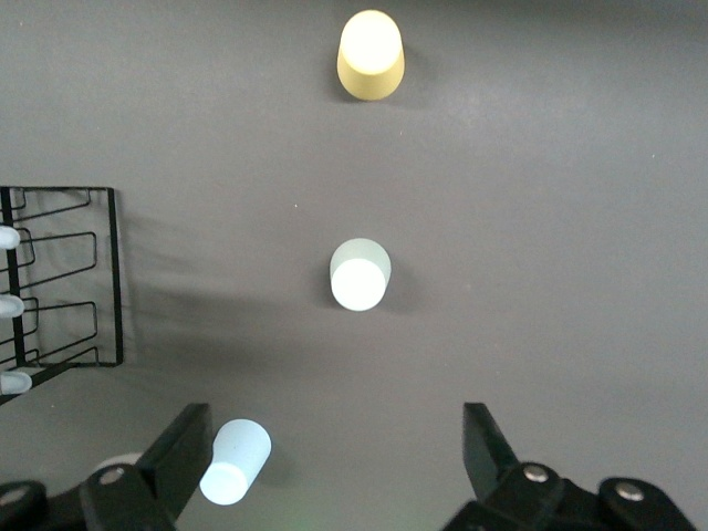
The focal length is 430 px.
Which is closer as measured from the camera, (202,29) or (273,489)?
(202,29)

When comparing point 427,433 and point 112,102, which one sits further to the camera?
point 427,433

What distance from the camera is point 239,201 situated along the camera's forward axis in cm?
51.8

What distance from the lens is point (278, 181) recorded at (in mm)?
512

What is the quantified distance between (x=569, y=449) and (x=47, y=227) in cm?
73.9

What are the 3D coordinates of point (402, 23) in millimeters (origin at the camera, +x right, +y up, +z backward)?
(50, 272, -475)

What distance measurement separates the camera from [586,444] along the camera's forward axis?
1.877ft

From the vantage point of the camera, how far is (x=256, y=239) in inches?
20.75

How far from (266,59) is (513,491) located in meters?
0.503

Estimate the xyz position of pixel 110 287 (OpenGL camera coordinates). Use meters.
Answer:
(-0.316, -0.025, -0.544)

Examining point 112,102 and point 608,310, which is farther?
point 608,310

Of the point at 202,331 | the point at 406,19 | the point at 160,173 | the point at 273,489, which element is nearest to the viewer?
the point at 406,19

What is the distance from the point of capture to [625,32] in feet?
1.544

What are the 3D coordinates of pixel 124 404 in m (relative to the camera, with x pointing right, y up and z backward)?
(-0.316, -0.187, -0.577)

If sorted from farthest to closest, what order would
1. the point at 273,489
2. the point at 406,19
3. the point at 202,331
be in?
the point at 273,489 → the point at 202,331 → the point at 406,19

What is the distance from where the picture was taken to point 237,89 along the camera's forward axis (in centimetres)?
49.2

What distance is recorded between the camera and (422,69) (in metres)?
0.483

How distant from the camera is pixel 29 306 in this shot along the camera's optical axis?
21.77 inches

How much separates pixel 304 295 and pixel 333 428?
0.189 metres

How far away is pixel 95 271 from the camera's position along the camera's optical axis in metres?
0.541

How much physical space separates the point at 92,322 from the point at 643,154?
0.713m

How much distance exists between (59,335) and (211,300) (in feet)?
0.703

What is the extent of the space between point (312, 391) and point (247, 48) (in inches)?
16.79
